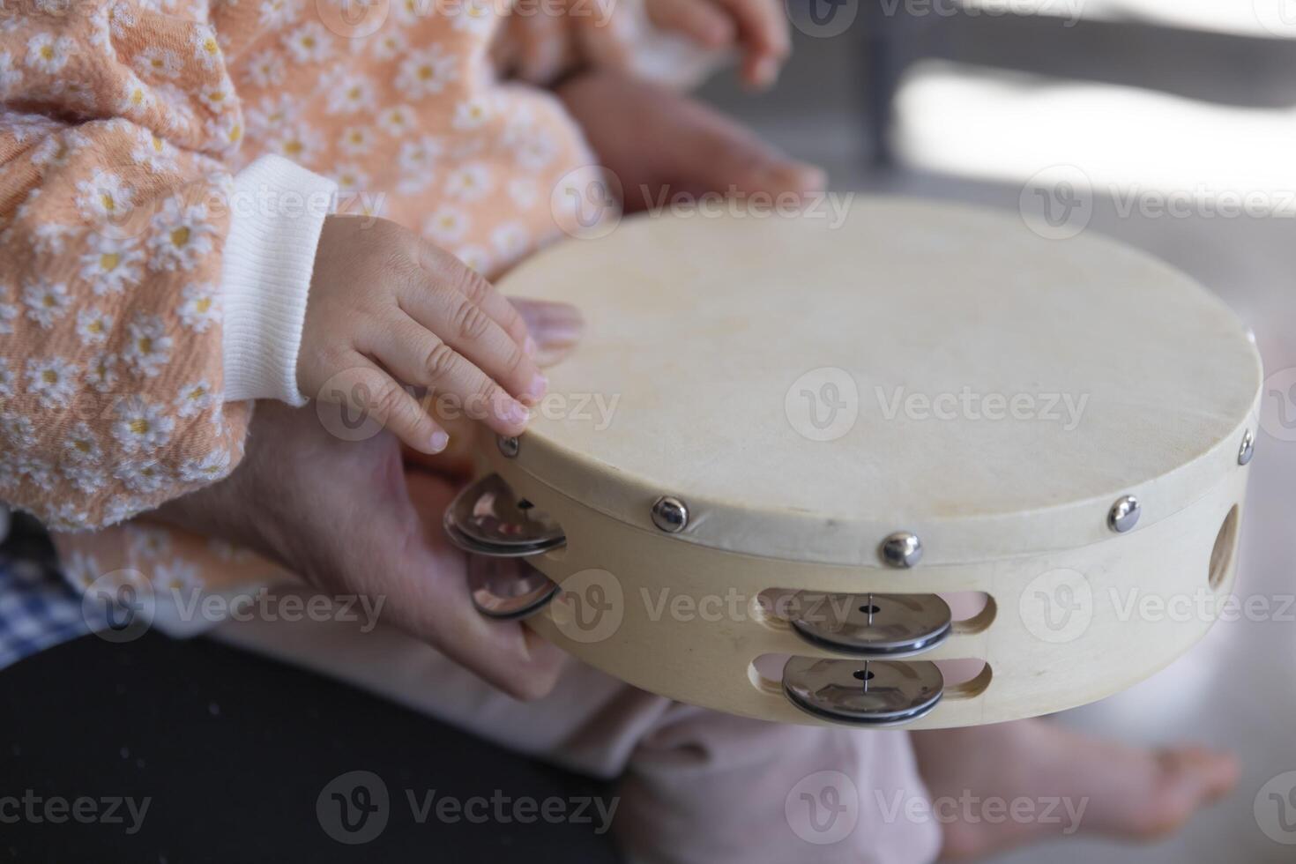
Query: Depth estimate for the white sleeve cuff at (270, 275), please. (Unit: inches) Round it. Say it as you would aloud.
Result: nineteen inches
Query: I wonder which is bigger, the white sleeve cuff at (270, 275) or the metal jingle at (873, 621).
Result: the white sleeve cuff
